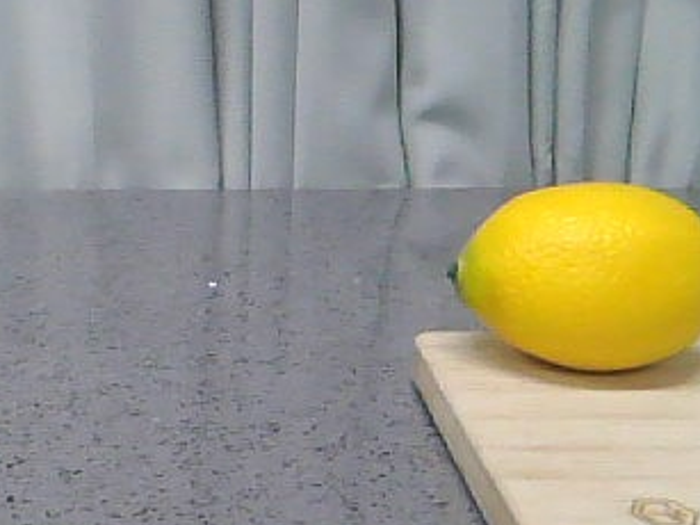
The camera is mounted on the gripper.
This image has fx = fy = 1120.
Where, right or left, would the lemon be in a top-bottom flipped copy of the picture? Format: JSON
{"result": "right"}
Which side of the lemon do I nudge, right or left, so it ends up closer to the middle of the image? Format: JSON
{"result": "right"}
